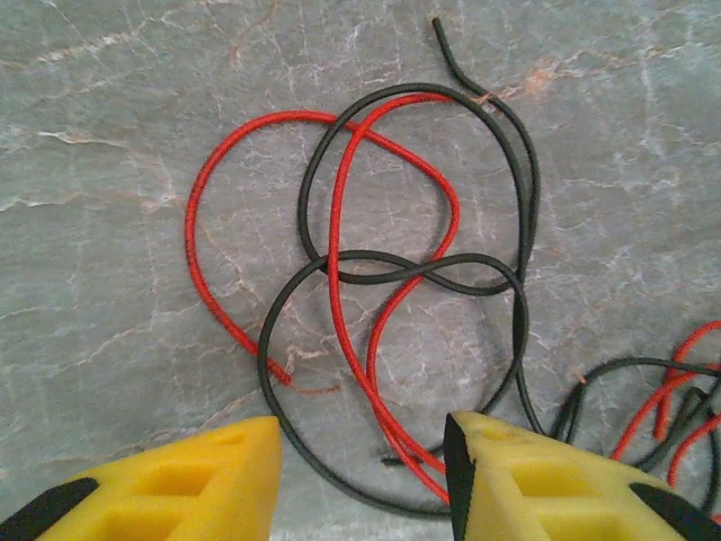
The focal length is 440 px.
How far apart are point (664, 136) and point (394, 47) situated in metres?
0.137

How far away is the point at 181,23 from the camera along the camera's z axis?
147mm

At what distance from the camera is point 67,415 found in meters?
0.132

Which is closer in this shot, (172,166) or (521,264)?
(172,166)

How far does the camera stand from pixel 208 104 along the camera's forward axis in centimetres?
14.8

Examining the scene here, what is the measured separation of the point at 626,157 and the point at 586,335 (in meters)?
0.084

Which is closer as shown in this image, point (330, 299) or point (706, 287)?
point (330, 299)

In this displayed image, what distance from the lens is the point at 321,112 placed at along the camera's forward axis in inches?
6.27

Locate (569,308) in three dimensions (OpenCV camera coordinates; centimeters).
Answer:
(9.0, 1.5, 18.6)

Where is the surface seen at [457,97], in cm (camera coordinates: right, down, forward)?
(4.0, -6.7, 17.0)

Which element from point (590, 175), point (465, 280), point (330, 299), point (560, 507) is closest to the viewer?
point (560, 507)

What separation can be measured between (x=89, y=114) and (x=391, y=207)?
0.104 meters

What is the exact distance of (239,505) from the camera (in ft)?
0.221

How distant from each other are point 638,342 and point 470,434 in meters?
0.158

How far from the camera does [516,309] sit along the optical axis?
0.165 meters

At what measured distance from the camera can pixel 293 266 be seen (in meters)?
0.154

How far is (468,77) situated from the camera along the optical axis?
178mm

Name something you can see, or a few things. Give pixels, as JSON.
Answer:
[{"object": "black strand", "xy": [302, 203]}, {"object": "red strand", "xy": [335, 225]}]
